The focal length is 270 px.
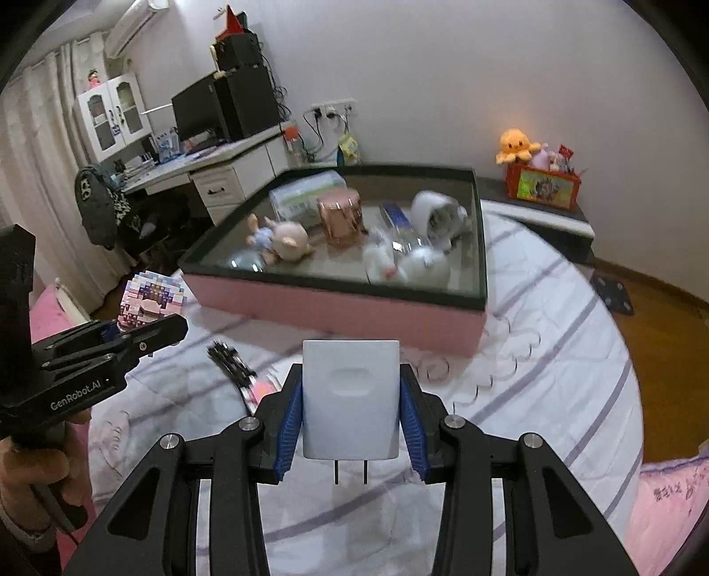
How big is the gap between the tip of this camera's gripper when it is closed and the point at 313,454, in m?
0.042

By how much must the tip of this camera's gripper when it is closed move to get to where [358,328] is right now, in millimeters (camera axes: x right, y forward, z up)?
(6, 75, 18)

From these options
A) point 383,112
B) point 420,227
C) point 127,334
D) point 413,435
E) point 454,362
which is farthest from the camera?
point 383,112

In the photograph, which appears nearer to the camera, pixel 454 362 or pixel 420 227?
pixel 454 362

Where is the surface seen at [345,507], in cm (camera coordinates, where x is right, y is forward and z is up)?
(-0.2, 12.7, -11.9)

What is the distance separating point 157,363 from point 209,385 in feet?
0.261

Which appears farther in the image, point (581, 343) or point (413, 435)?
point (581, 343)

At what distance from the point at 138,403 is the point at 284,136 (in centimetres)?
139.7

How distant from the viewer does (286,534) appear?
0.383 feet

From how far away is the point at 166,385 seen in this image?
8.00 inches

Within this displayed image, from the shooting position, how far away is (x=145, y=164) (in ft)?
5.062

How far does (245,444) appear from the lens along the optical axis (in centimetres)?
6.5

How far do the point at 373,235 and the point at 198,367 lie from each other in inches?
8.43

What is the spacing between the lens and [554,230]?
2.668 ft

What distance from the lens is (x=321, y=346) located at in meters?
0.107

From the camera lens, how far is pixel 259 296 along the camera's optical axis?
218mm

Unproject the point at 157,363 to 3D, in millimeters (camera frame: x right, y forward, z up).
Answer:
(-194, 223, -60)

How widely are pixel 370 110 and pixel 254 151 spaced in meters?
0.586

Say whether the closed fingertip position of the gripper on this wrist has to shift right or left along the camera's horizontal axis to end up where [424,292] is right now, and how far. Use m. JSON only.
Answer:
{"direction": "right", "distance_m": 0.044}

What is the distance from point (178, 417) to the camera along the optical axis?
180mm

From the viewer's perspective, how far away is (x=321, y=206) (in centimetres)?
27.2

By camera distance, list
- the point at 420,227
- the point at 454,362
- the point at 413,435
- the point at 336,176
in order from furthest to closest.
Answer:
the point at 336,176
the point at 420,227
the point at 454,362
the point at 413,435

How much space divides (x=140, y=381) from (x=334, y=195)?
0.284m

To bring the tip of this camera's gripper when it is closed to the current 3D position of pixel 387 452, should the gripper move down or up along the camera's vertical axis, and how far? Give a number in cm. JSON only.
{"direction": "down", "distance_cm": 2.3}

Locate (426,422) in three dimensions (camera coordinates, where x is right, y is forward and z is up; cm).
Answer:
(2.4, 7.6, -3.7)

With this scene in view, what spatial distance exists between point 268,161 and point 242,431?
135.7 centimetres

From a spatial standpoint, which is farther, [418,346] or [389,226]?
[389,226]
